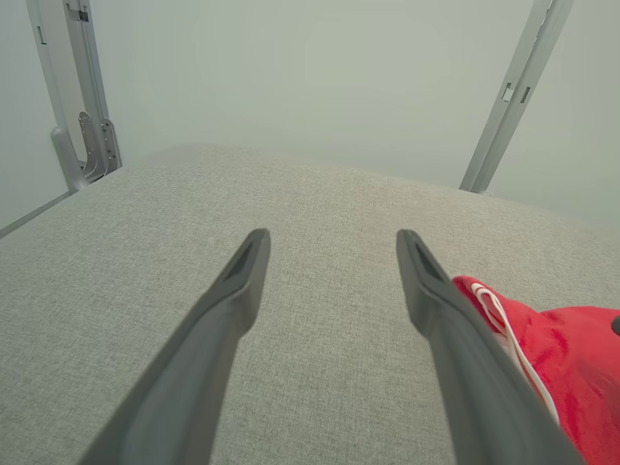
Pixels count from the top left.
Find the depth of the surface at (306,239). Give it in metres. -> 0.302 metres
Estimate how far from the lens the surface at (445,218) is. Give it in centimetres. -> 36.4 centimetres
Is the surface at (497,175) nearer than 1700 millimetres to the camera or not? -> yes
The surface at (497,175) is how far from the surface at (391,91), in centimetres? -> 32.3 centimetres
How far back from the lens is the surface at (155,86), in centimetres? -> 71.3 centimetres
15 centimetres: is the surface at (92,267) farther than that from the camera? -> yes
